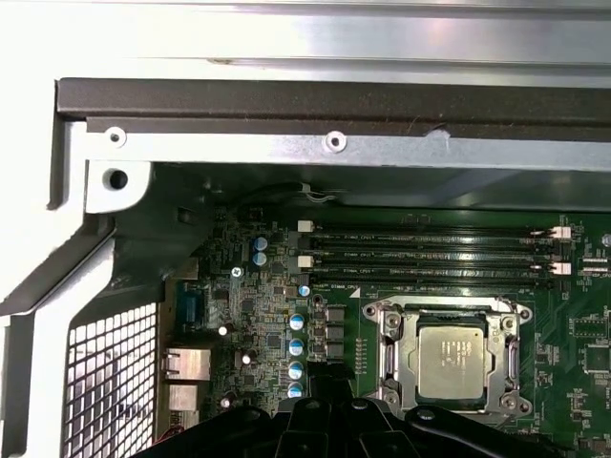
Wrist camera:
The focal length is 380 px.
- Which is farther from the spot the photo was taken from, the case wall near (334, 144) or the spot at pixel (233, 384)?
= spot at pixel (233, 384)
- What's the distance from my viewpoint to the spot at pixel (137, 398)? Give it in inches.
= 6.9
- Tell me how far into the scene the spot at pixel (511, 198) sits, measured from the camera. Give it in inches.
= 7.9
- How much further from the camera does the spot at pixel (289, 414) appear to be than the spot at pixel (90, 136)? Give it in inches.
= 0.8
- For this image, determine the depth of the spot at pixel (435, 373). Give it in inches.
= 8.7
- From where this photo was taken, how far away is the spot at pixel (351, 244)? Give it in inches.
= 9.1
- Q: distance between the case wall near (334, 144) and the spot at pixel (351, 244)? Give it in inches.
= 5.9
